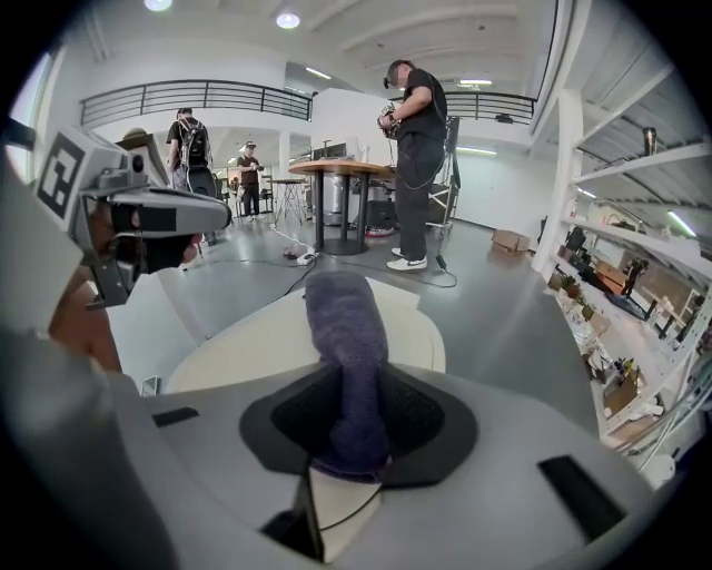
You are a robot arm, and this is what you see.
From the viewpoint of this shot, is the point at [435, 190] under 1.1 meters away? no
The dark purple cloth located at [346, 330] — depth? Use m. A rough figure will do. 0.1 meters
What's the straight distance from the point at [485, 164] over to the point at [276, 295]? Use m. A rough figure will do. 5.8 meters
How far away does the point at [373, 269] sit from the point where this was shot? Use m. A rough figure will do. 1.3 meters
